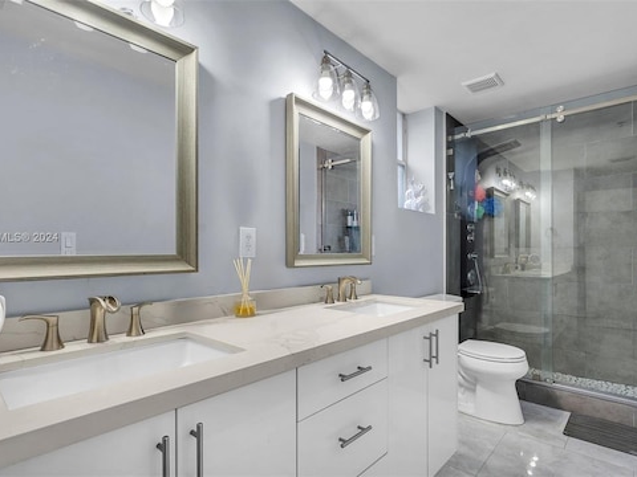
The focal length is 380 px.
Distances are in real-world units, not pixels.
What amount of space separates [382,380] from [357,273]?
2.96 ft

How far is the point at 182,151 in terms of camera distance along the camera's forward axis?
137 centimetres

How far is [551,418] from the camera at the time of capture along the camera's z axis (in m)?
2.59

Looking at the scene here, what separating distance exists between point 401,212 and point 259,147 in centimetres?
132

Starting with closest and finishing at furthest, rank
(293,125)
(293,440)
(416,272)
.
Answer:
(293,440)
(293,125)
(416,272)

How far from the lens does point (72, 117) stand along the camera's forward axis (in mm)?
1115

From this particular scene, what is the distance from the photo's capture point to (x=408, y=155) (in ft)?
10.8

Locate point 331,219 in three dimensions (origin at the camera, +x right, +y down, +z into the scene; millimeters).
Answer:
(66, -103, 2044)

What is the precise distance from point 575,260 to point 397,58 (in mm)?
2101

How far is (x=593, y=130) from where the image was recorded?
2.92 meters

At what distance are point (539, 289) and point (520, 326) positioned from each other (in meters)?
0.35

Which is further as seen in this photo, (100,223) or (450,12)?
(450,12)

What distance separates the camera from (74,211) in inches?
44.0

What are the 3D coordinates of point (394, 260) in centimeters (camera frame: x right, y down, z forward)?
(51, 15, 257)

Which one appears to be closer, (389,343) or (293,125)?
(389,343)

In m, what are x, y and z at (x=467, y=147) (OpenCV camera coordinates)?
(1.32, -0.80, 3.40)

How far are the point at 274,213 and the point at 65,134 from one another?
840 millimetres

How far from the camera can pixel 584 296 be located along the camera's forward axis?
3021 mm

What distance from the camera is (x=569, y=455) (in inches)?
83.2

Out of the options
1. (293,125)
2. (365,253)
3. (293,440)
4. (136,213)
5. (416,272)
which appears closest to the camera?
(293,440)

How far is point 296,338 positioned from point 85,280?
0.65m

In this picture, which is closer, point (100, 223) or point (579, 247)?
point (100, 223)

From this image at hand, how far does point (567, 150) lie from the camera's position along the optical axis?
303 cm
